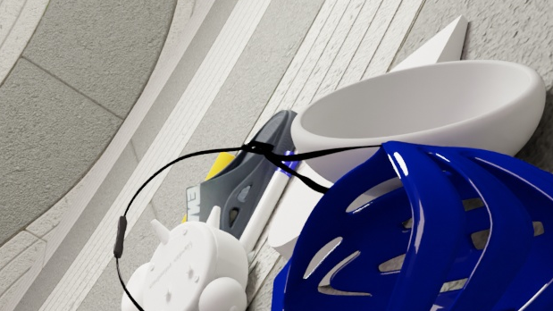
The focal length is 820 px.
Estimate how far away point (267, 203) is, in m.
0.944
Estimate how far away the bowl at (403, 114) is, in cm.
59.0
